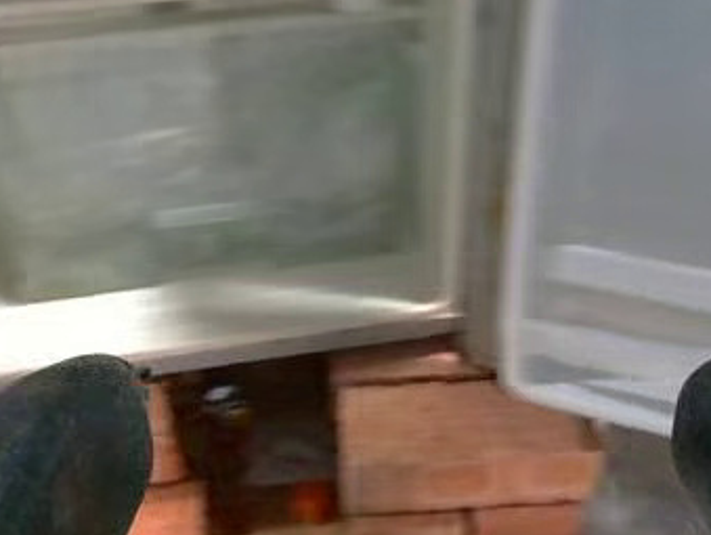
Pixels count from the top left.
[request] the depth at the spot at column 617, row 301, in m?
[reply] 0.523 m.
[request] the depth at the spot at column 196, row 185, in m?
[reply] 0.745 m.
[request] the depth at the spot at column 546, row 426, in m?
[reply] 0.688 m.
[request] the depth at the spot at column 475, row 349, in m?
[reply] 0.708 m.
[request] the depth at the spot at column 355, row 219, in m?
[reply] 0.785 m.
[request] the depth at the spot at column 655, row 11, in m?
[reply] 0.446 m.
